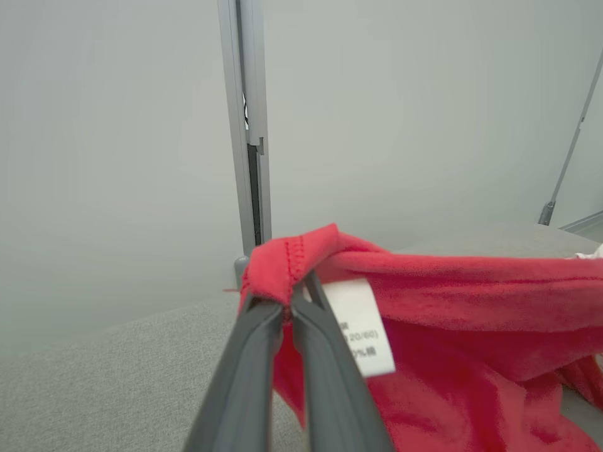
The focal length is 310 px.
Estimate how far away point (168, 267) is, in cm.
65.8
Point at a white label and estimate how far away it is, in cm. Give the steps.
Pixel: (350, 294)
Endpoints: (344, 281), (382, 374)
Size in pixels = √((382 − 344)² + (374 − 281)²) = 100 px
Real size ≈ 3.3 cm
Depth = focal length × real size ÷ size in pixels = 310 × 3.3 ÷ 100 = 10.2 cm
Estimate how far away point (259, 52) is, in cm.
54.9
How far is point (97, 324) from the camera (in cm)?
64.1
